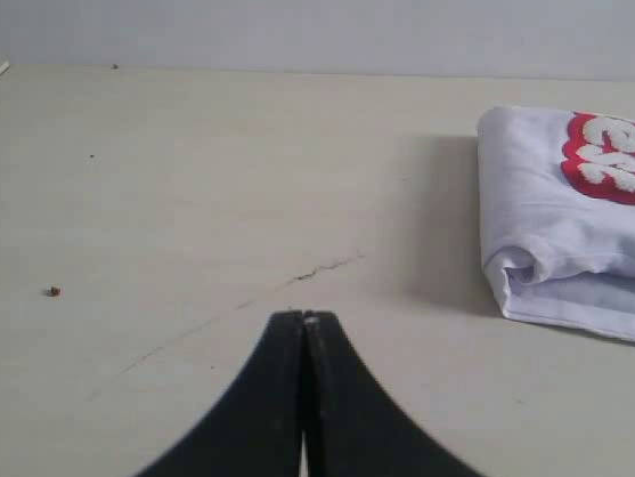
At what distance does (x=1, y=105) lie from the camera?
1.873ft

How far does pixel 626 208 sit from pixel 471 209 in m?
0.110

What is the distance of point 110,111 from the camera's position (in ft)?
1.871

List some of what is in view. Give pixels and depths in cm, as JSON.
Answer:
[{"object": "thin dark crack", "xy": [318, 268], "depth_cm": 39.6}, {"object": "logo", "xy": [612, 159], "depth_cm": 43.3}]

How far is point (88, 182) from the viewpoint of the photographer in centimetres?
46.9

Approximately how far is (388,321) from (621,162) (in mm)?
224

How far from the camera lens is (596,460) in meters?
0.295

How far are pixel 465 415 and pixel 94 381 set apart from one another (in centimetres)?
20.4

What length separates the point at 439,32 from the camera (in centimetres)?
62.6

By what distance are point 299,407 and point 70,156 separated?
18.56 inches

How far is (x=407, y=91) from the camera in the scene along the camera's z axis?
632 millimetres

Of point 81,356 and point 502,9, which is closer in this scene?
point 81,356

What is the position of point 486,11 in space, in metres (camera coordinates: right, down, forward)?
(0.184, -0.247, 0.610)

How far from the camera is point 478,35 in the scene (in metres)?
0.630

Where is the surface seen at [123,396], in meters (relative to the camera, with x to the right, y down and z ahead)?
(-0.105, 0.086, 0.310)

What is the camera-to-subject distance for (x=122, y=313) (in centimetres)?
35.7

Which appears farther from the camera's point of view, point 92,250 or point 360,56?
point 360,56

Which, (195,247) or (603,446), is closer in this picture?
(603,446)
